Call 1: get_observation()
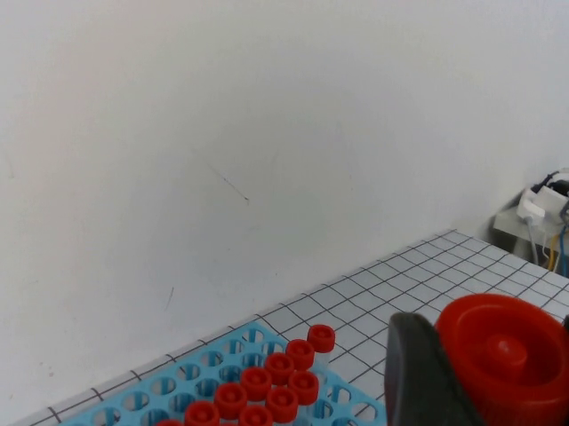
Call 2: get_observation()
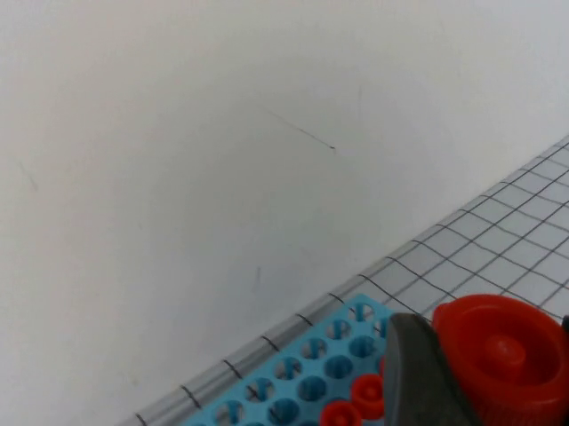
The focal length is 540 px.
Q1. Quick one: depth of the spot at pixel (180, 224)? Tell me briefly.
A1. Close to 0.466m.

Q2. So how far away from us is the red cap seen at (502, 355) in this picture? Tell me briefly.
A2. Approximately 0.106m.

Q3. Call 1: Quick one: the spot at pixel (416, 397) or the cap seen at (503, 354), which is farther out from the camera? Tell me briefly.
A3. Farther: the cap seen at (503, 354)

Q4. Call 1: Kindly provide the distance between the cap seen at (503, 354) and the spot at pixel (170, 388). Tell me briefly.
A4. Around 0.547m.

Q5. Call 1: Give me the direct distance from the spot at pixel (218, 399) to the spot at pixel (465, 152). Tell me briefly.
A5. Just about 0.722m.

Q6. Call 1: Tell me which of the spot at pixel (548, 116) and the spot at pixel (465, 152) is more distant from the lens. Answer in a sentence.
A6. The more distant is the spot at pixel (548, 116).

